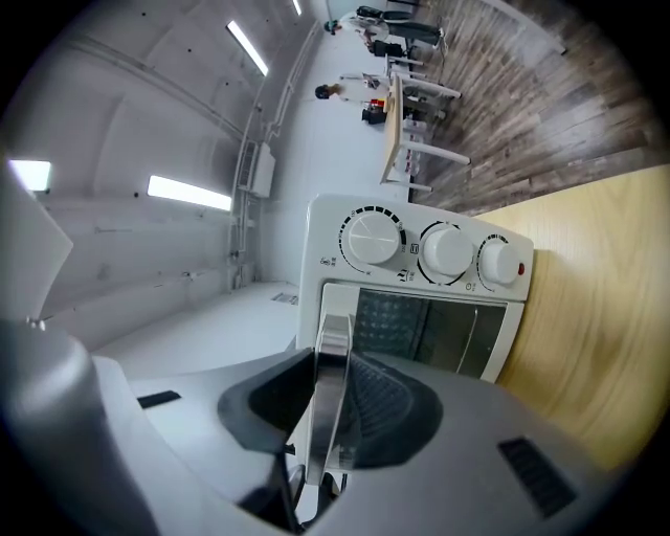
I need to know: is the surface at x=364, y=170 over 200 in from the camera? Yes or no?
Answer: no
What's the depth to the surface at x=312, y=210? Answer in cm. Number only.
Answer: 12.3
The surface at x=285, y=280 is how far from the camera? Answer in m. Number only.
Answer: 3.279
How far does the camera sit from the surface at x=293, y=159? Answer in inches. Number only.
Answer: 109.2
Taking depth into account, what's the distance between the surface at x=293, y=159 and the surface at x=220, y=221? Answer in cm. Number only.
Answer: 188.5
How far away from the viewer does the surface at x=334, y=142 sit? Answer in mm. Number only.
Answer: 2620
